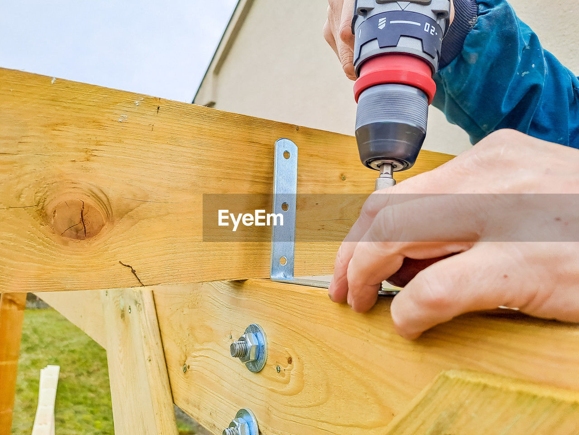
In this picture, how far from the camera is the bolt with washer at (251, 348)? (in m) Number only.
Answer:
0.289
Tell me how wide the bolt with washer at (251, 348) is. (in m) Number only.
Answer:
0.030
